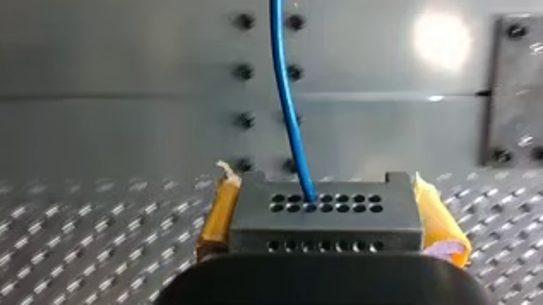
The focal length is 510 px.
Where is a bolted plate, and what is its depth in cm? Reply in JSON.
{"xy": [528, 91], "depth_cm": 33.7}
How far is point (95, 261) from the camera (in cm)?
33.4
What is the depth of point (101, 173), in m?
0.323
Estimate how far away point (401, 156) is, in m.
0.342
